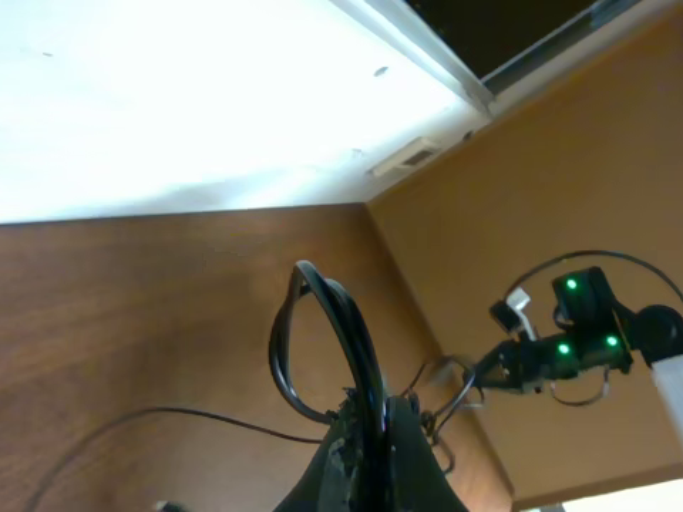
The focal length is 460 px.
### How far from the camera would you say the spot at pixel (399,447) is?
~7.1 cm

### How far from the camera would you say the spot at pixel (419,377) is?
~96.4 cm

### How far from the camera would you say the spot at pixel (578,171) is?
~95.0 cm

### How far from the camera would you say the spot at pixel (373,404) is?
~8.4 cm

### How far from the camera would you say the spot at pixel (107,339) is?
~49.3 cm

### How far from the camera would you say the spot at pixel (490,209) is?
~104.4 cm

